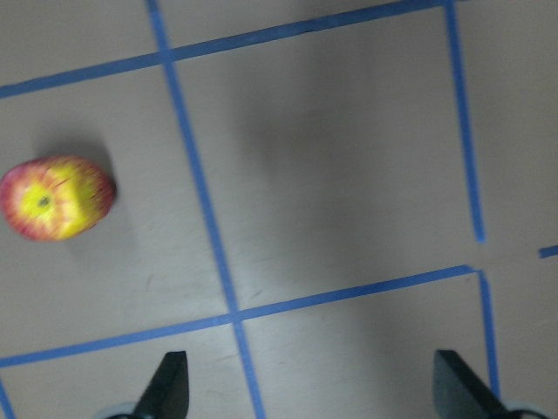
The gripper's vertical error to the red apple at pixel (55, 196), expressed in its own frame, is 5.3 centimeters up.
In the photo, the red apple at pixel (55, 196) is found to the left of the gripper.
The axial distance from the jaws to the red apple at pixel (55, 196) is 14.4 centimeters.
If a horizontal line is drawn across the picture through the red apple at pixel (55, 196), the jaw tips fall below it.
